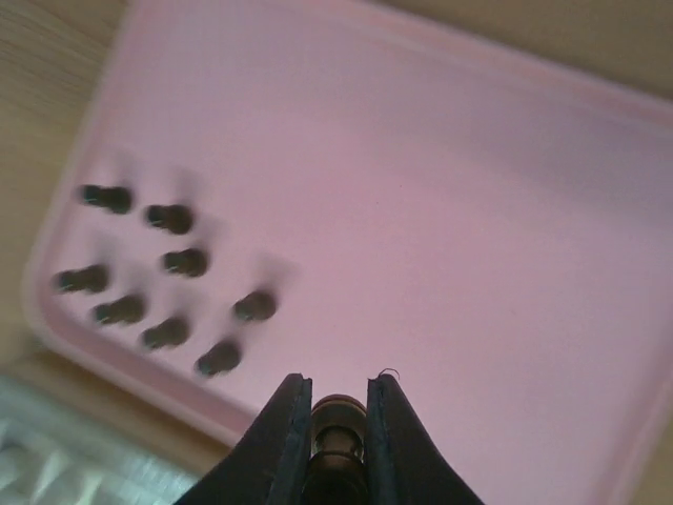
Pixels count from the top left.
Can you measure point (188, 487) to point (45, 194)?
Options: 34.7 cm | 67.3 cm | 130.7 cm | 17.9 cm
17.9 cm
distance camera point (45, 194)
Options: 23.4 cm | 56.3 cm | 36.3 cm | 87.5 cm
23.4 cm
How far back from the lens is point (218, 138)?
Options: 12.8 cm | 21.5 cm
21.5 cm
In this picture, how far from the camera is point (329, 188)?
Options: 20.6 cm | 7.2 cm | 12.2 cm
20.6 cm
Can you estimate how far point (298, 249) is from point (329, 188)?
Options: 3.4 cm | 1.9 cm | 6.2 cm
3.4 cm
